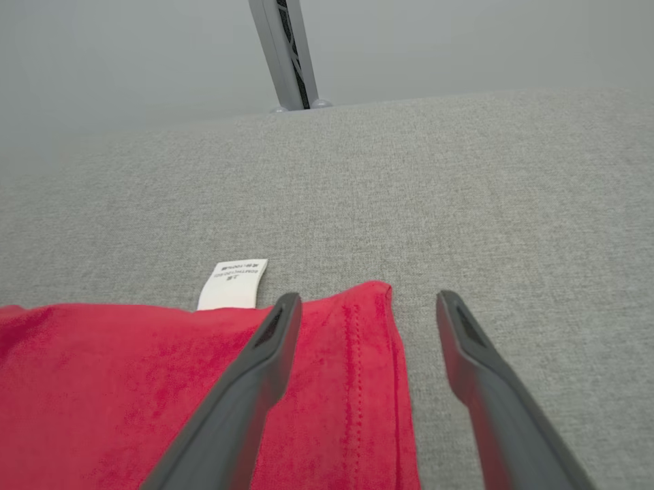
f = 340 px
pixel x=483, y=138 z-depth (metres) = 0.22
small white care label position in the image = x=232, y=282
